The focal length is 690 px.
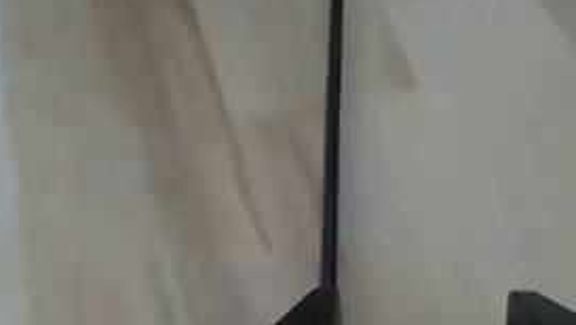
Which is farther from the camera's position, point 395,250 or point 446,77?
point 446,77

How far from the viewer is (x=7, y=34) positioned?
0.562ft

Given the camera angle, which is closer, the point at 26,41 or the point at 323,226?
the point at 323,226

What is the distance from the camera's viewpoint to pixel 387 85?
16.5 centimetres

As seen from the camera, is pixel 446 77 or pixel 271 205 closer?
pixel 271 205

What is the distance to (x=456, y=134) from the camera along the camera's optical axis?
156 mm

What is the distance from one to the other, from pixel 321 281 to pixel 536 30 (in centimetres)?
9.4

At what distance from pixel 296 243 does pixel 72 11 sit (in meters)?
0.08

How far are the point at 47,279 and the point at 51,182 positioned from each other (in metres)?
0.02

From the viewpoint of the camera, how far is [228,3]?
7.08 inches

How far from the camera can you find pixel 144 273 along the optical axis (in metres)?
0.14

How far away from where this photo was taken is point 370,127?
0.16 metres

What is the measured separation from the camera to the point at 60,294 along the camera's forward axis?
0.435 ft

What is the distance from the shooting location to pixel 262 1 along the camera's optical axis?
7.10 inches

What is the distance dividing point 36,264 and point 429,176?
82 mm

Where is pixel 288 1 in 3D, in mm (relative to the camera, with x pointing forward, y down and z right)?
(181, -41, 1)

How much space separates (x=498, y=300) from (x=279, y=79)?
0.237 feet

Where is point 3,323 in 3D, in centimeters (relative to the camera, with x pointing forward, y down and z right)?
(12.9, 3.0, -5.1)

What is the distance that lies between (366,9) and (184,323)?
0.10 m

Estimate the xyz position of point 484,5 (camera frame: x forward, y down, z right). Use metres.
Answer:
(0.182, -0.042, 0.053)

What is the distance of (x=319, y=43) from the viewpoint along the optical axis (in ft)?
0.56
